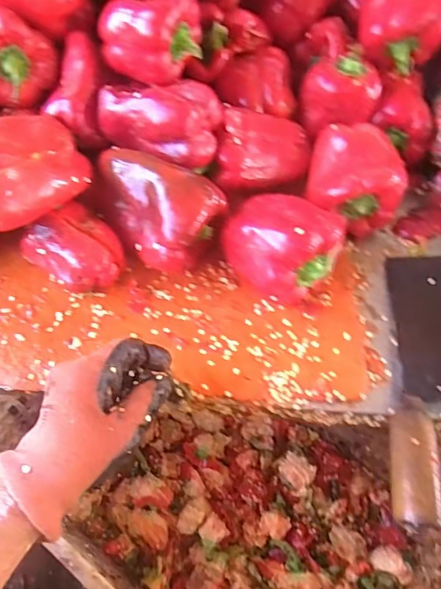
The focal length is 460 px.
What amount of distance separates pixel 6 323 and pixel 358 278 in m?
0.326

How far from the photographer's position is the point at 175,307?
41.2 centimetres

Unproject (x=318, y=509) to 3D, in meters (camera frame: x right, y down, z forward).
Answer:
(0.125, 0.282, 0.605)

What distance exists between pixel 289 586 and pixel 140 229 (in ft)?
1.571

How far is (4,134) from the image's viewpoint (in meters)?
0.373

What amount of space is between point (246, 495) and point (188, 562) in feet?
0.381

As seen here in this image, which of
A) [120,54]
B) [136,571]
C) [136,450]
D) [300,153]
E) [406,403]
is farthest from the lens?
[136,450]

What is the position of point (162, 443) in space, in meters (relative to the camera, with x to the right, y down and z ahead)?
(-0.086, 0.216, 0.648)

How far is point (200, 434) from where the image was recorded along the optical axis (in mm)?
656

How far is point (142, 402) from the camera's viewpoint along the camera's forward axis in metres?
0.298

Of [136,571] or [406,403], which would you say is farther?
[136,571]

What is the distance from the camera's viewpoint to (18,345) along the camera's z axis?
1.229 ft

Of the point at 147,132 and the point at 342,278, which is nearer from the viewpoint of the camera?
the point at 147,132

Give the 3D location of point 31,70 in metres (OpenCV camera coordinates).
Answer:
(-0.179, -0.210, 0.426)

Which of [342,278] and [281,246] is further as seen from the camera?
[342,278]

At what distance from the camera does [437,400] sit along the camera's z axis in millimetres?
384

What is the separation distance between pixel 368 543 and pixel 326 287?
38.6 centimetres

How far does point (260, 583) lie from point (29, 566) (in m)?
0.304

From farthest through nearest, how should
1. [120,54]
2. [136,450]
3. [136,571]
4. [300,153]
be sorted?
[136,450]
[136,571]
[300,153]
[120,54]

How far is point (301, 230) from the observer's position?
0.368m

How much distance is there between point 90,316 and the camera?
1.299ft

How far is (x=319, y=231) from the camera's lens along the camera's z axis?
376 millimetres

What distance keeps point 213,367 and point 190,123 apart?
20.7 cm
